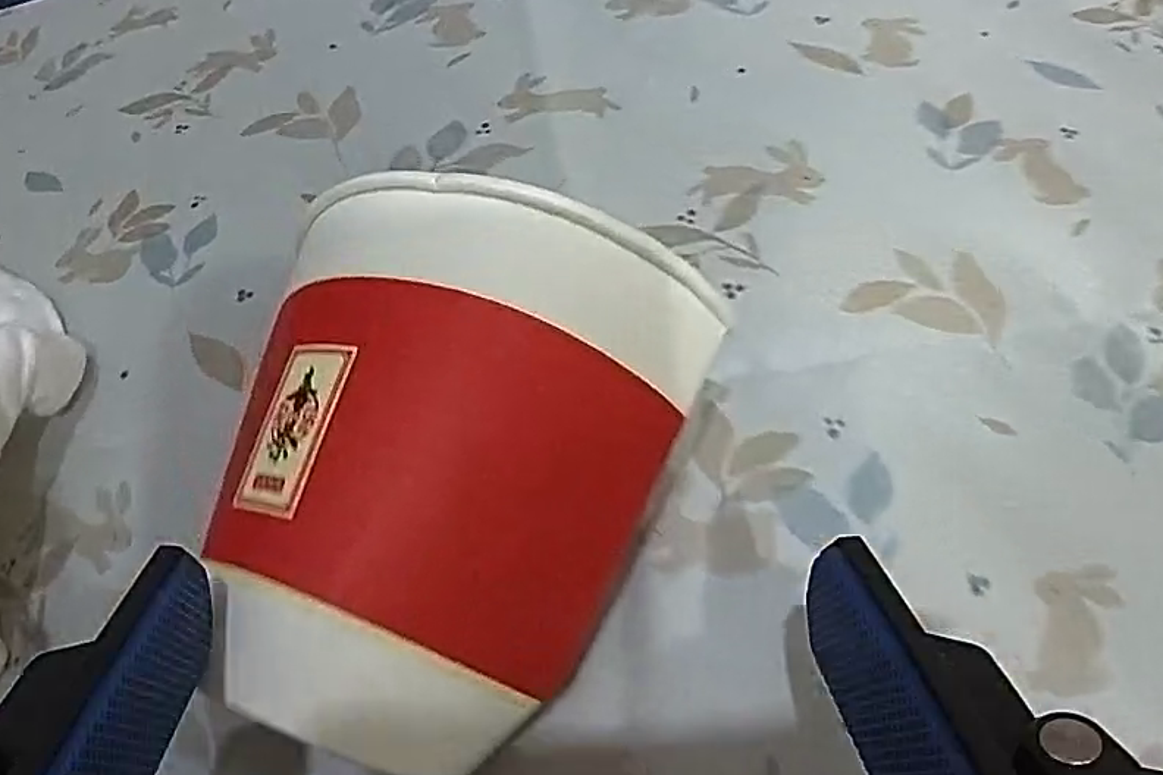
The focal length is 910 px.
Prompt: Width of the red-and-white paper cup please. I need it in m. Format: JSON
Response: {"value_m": 0.063}

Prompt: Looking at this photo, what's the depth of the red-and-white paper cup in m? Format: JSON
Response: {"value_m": 0.121}

